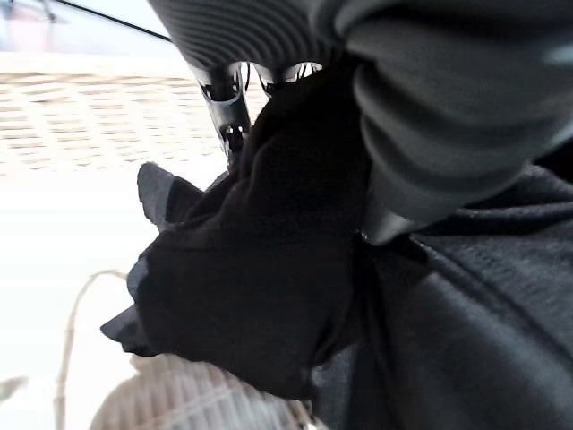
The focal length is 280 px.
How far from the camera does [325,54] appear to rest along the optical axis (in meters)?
0.085

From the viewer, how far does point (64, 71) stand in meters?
0.164

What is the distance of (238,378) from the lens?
11.9 centimetres

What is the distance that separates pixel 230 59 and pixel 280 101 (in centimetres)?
2.0

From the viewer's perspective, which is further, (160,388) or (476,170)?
(160,388)

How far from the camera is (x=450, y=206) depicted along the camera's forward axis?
0.074m

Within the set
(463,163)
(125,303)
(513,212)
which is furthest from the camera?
(125,303)

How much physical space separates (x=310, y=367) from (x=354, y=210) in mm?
62

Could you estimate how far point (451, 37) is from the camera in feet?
0.152

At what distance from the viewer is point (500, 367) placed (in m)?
0.073

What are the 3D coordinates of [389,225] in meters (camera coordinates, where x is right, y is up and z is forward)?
(0.031, 0.002, 0.090)

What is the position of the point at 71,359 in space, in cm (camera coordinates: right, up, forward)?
(-8.8, -5.1, 11.1)

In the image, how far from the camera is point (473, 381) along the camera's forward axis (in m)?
0.075

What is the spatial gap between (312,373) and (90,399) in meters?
0.081

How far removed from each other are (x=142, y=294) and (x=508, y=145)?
0.114 m

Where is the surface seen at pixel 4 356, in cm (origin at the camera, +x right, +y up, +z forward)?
(-10.9, -4.8, 10.5)

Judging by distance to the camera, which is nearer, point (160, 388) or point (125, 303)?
point (160, 388)

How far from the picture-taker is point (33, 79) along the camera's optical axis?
0.159 meters

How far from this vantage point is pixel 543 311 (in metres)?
0.077

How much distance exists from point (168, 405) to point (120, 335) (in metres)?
0.042

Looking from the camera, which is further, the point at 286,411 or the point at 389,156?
the point at 286,411

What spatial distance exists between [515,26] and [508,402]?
0.269 ft

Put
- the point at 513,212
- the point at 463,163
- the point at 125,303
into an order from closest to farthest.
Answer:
the point at 463,163, the point at 513,212, the point at 125,303
